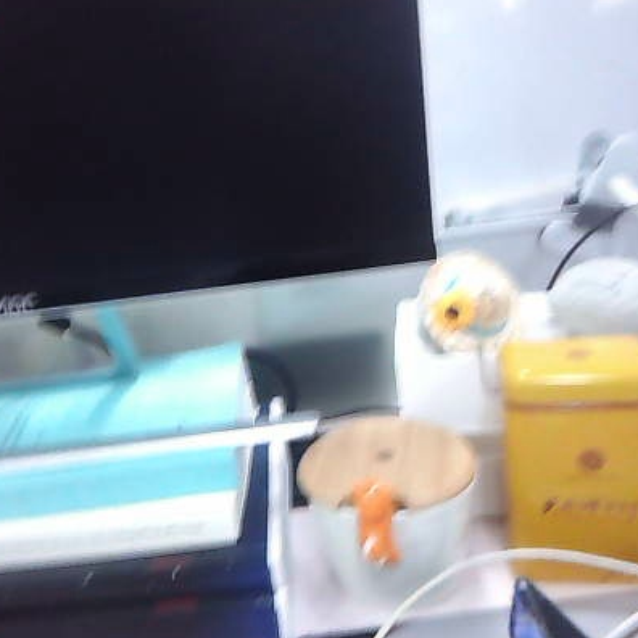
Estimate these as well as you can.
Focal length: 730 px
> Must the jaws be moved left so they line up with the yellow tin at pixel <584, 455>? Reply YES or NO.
NO
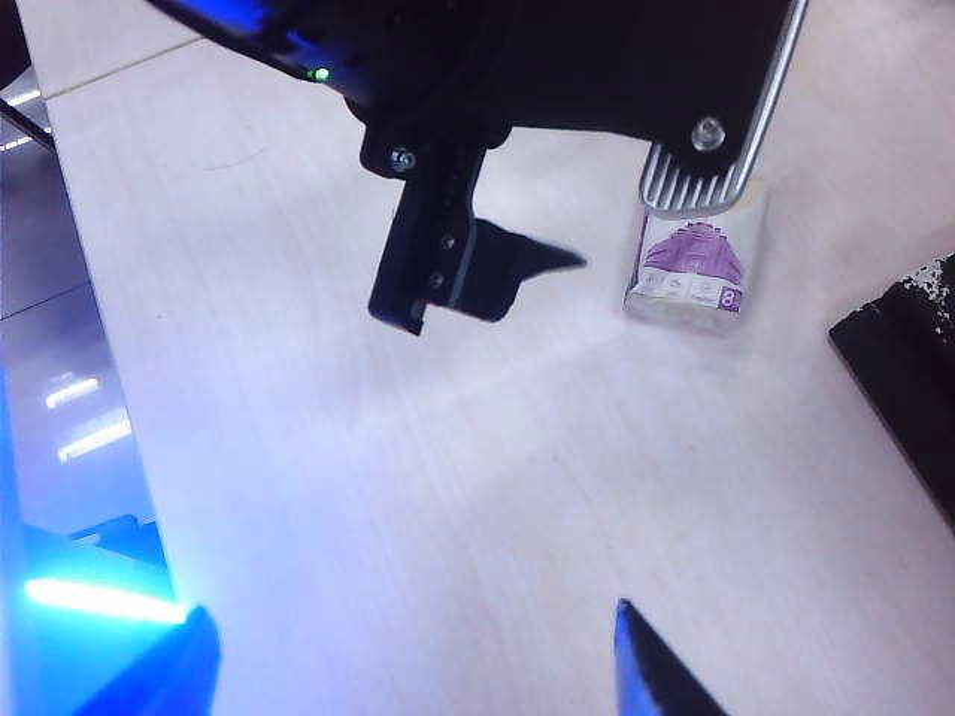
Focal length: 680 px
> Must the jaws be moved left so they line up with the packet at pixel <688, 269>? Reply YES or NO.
NO
